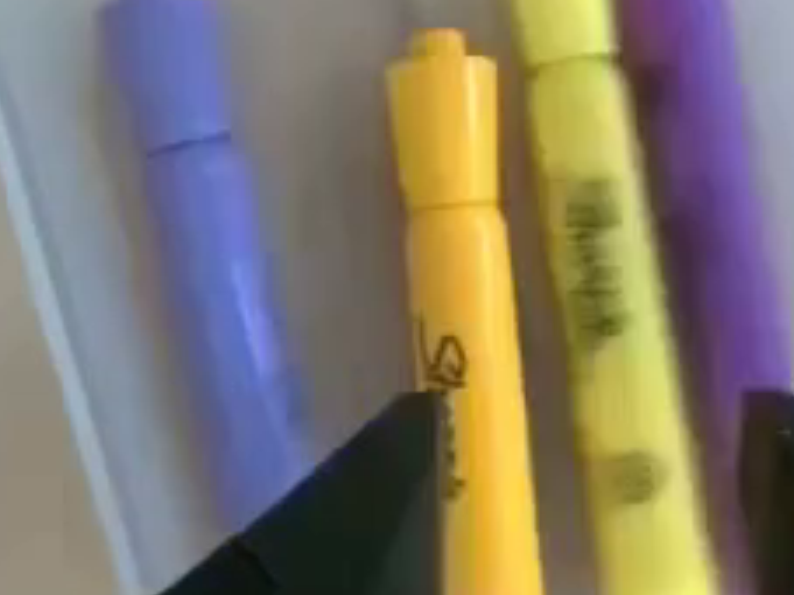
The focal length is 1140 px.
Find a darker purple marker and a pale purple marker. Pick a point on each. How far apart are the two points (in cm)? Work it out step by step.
Darker purple marker: pixel (683, 131), depth: about 19.9 cm
Pale purple marker: pixel (190, 232), depth: about 17.5 cm
Offset across the image: about 8.1 cm
Depth offset = 19.9 - 17.5 = 2.4 cm
Total distance = sqrt(offset across the image^2 + depth offset^2) = sqrt(8.1^2 + 2.4^2) = 8.4 cm
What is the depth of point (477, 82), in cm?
18.1
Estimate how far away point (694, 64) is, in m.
0.196
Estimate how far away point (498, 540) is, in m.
0.178
